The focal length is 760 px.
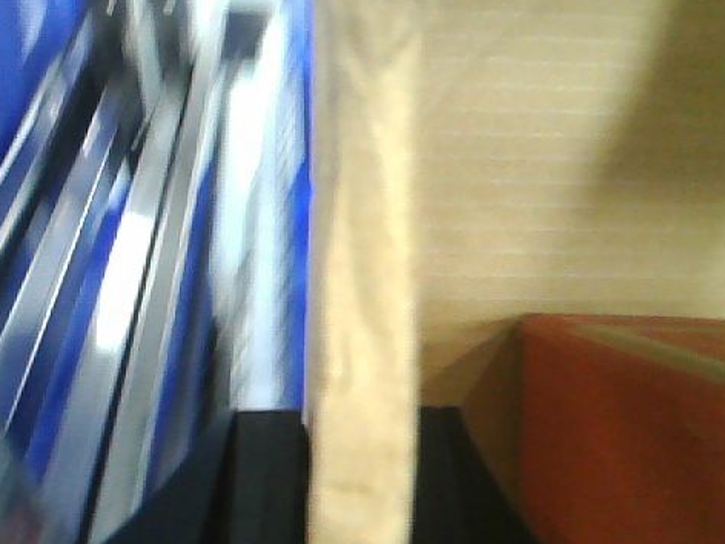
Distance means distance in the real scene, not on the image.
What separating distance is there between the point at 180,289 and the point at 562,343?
0.40 meters

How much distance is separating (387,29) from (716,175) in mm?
224

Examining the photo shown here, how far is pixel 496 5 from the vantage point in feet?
0.80

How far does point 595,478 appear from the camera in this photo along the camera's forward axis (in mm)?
227

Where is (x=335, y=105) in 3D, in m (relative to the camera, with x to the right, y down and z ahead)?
(-0.003, -0.016, 0.073)

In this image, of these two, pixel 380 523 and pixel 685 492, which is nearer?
pixel 380 523

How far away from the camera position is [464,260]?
255 mm

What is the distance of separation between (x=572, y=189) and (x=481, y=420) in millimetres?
84

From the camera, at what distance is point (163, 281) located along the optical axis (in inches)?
22.89

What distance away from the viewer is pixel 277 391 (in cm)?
50.7

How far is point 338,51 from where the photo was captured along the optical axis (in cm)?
7.2

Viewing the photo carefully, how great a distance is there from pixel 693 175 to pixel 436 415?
193 millimetres

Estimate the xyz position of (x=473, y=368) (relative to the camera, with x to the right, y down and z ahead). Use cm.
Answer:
(3.8, 3.3, 26.3)

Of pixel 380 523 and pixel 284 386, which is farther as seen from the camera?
pixel 284 386

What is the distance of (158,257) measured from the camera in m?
0.61

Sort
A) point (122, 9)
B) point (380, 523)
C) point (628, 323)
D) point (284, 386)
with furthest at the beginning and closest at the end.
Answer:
point (122, 9), point (284, 386), point (628, 323), point (380, 523)

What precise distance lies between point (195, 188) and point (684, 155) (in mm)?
516

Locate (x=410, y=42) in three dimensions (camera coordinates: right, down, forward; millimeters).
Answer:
(5, -22, 73)

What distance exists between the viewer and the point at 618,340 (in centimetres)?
21.5

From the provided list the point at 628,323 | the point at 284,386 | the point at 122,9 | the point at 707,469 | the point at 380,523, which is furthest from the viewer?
the point at 122,9

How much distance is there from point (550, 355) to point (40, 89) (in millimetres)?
683

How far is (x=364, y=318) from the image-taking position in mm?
75

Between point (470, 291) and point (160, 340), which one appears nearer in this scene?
point (470, 291)
